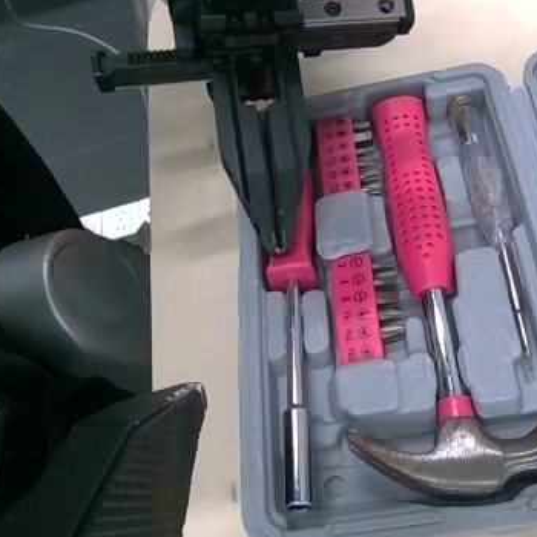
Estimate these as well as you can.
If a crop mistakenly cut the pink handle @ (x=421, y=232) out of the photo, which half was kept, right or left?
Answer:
Left.
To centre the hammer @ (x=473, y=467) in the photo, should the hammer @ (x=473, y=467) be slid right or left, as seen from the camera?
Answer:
Left.
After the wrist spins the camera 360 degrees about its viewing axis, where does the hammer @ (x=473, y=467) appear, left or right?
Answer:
Right.
